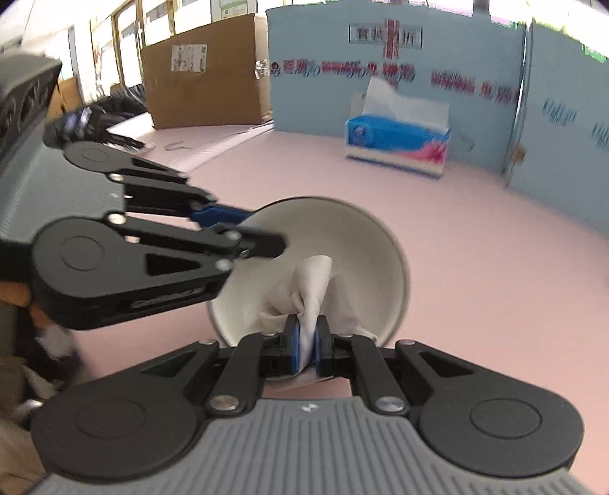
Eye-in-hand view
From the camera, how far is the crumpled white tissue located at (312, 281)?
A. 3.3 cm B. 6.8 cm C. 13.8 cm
C.
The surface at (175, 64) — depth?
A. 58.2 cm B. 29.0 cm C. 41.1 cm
A.
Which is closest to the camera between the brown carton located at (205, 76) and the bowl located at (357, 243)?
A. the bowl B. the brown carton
A.
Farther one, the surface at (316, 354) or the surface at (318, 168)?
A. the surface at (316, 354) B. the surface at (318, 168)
B.
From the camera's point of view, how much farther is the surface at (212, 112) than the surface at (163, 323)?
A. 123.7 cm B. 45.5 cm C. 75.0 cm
B.
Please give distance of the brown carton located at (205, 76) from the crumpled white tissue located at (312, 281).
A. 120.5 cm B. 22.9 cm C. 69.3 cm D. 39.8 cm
C.
